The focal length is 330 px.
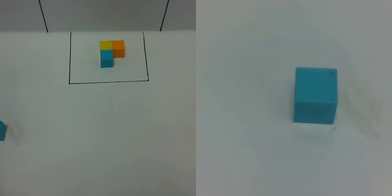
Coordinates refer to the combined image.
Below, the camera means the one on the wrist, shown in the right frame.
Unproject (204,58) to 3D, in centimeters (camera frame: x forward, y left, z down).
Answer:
(42.9, 11.8, -5.1)

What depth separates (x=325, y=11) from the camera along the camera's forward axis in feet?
1.56

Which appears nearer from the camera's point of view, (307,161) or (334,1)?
(307,161)

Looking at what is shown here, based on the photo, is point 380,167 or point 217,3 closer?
point 380,167

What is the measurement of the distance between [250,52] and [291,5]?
101 mm

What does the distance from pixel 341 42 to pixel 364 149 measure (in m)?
0.15

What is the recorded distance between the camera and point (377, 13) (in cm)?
47.6

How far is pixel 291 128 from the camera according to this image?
15.50 inches

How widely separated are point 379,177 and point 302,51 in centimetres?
18.2

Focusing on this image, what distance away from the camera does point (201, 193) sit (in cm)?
35.4

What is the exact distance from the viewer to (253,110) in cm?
40.3

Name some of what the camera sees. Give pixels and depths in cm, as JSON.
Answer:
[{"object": "blue cube", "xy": [315, 95], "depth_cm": 36.7}]

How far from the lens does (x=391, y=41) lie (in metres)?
0.45

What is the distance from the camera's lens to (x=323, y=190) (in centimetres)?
35.9

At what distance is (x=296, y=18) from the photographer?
46.7 centimetres

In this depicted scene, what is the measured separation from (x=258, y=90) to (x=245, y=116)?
0.04 metres

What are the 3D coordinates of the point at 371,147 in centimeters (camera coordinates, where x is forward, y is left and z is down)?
(38.4, -8.7, 5.6)
